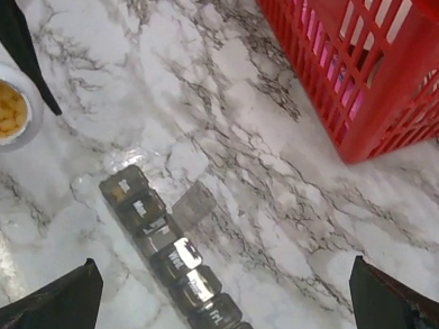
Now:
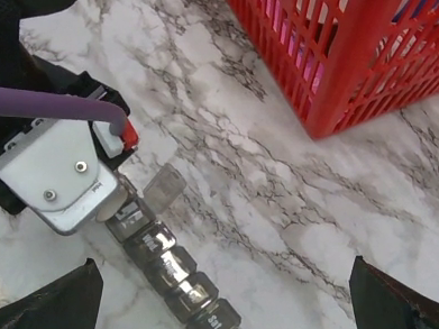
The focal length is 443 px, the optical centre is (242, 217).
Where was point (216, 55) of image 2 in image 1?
[252, 72]
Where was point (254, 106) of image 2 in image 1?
[287, 125]
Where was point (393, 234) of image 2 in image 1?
[422, 266]
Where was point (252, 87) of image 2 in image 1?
[286, 106]
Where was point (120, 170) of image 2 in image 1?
[150, 183]
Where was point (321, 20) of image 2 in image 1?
[366, 48]
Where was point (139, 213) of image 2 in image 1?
[166, 228]
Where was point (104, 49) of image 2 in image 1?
[142, 61]
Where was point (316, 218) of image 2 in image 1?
[344, 245]
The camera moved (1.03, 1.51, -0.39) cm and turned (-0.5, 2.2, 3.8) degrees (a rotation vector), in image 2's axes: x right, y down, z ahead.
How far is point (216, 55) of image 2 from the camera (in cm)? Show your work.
In image 1: (252, 72)
Lens distortion: small
Corrected for the turn = (252, 72) rotated by (0.5, -2.2, -3.8) degrees = (225, 68)
Shift in y = 68 - 55 = 13 px
Pixels from centre = 68 - 217 = -149 px
Depth = (focal length × move down - pixels from centre × move ahead) / shift = (443 × 1.51 - (-149) × (-0.39)) / 13 = (668.93 - 58.11) / 13 = 610.82 / 13 = 47.0 cm
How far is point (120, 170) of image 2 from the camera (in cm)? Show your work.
In image 1: (150, 183)
Lens distortion: small
Corrected for the turn = (150, 183) rotated by (0.5, -2.2, -3.8) degrees = (130, 186)
Shift in y = 186 - 170 = 16 px
Pixels from centre = 186 - 217 = -31 px
Depth = (focal length × move down - pixels from centre × move ahead) / shift = (443 × 1.51 - (-31) × (-0.39)) / 16 = (668.93 - 12.09) / 16 = 656.84 / 16 = 41.1 cm
